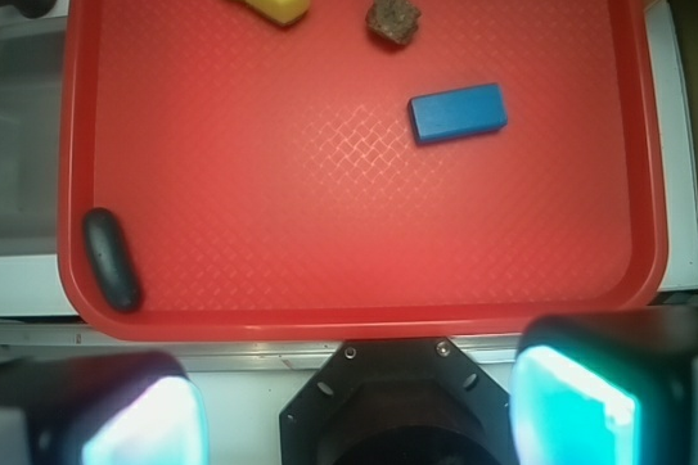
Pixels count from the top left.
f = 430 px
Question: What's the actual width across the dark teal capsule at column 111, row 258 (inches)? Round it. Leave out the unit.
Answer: 1

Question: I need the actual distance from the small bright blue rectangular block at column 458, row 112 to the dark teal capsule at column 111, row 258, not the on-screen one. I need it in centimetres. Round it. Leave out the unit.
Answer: 25

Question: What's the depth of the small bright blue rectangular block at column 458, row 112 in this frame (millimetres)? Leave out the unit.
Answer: 282

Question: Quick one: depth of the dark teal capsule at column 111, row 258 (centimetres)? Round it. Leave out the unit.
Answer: 27

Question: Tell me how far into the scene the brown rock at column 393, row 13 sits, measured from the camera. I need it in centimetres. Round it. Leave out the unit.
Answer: 28

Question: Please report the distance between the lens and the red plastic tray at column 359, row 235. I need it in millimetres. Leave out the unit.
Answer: 289

